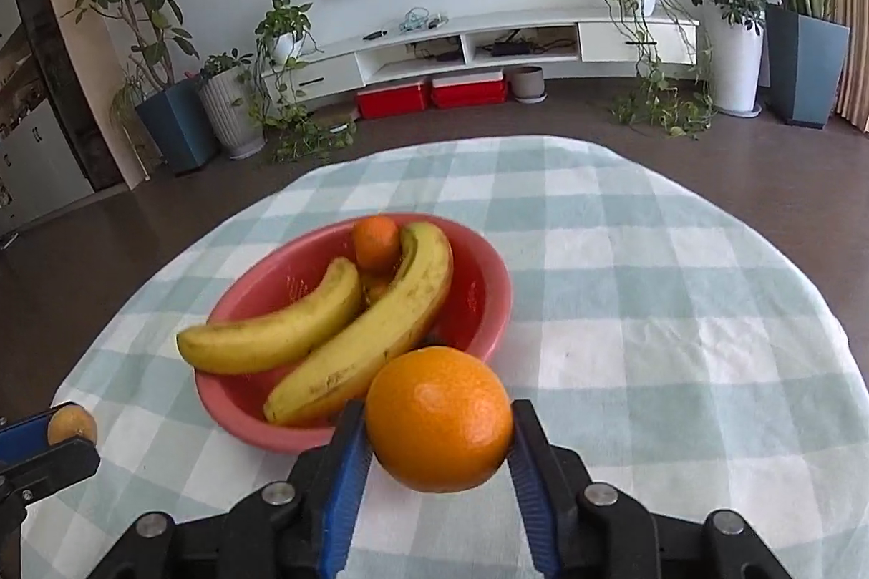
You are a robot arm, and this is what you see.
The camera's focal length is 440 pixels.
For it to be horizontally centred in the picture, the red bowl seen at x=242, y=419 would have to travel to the right.
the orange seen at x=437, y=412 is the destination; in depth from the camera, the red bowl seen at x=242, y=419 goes closer
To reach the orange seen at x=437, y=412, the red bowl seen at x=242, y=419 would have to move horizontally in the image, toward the right.
